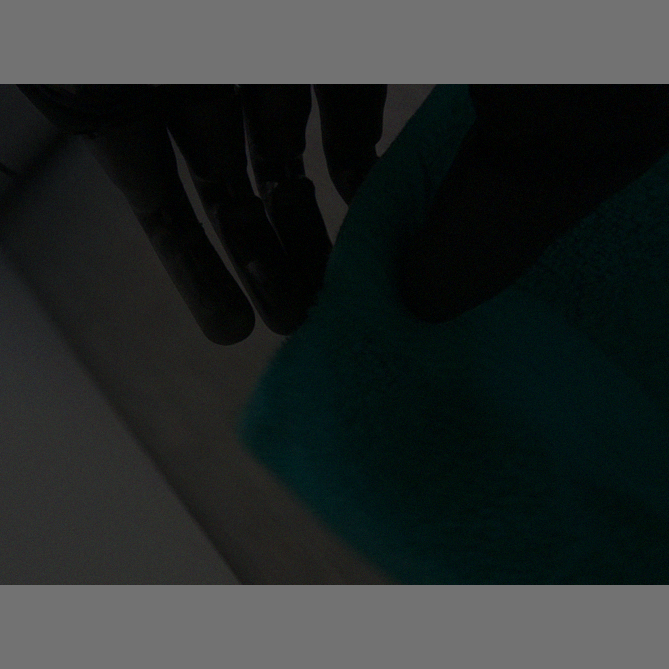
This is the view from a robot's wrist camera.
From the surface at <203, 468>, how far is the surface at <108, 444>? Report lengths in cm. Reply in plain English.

The surface at <203, 468> and the surface at <108, 444> sit about 19.5 cm from each other.

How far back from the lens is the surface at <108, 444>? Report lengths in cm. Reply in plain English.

The surface at <108, 444> has a depth from the camera of 71.6 cm.

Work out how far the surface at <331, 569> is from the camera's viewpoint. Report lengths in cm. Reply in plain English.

Seen from the camera, the surface at <331, 569> lies at a depth of 53.8 cm.

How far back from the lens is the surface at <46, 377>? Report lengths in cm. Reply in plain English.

In camera coordinates, the surface at <46, 377> has a depth of 78.0 cm.

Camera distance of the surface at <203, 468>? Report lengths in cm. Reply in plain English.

Looking through the camera, the surface at <203, 468> is about 66.0 cm away.

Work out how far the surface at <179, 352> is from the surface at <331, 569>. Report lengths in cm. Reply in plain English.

The vector from the surface at <179, 352> to the surface at <331, 569> has a length of 44.8 cm.

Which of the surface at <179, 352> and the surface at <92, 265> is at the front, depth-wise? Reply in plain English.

Comparing the surface at <179, 352> with the surface at <92, 265>, the nearer to the camera is the surface at <179, 352>.

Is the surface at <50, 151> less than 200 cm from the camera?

Yes

